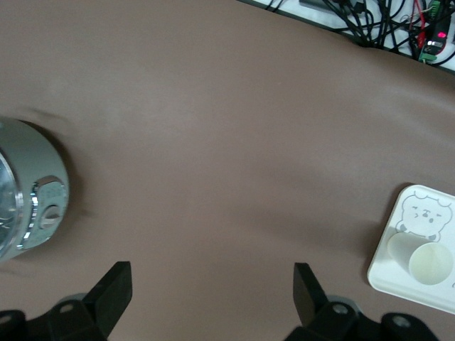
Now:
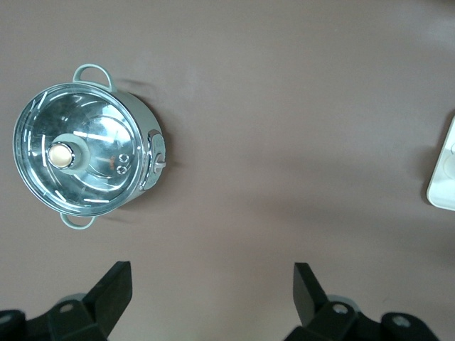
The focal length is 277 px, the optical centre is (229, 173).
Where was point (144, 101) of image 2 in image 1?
[52, 136]
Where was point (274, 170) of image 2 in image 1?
[198, 231]
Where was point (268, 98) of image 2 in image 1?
[198, 149]
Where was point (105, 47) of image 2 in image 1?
[11, 68]
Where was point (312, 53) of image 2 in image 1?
[251, 105]
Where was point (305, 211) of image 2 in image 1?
[231, 281]
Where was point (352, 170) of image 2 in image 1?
[287, 239]
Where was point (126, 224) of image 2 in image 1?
[18, 277]
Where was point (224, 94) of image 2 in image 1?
[148, 139]
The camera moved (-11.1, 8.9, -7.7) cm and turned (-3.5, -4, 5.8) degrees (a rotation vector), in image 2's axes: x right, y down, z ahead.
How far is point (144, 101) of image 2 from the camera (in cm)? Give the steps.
In image 1: (52, 136)
Lens distortion: small
Without the rotation = (52, 136) rotated by (3.5, 4, -5.8) degrees = (73, 137)
Disparity in x = 73 - 144 = -71 px
Pixels from centre = 73 - 229 = -156 px
Depth = (focal length * move right - pixels from centre * move ahead) / disparity = (277 * (-11.1) - (-156) * (-7.7)) / (-71) = (-3074.7 - 1201.2) / (-71) = -4275.9 / (-71) = 60.2 cm
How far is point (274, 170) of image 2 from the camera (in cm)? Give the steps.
In image 1: (198, 231)
Lens distortion: small
Without the rotation = (198, 231) rotated by (3.5, 4, -5.8) degrees = (223, 215)
Disparity in x = 223 - 274 = -51 px
Pixels from centre = 223 - 229 = -6 px
Depth = (focal length * move right - pixels from centre * move ahead) / disparity = (277 * (-11.1) - (-6) * (-7.7)) / (-51) = (-3074.7 - 46.2) / (-51) = -3120.9 / (-51) = 61.2 cm
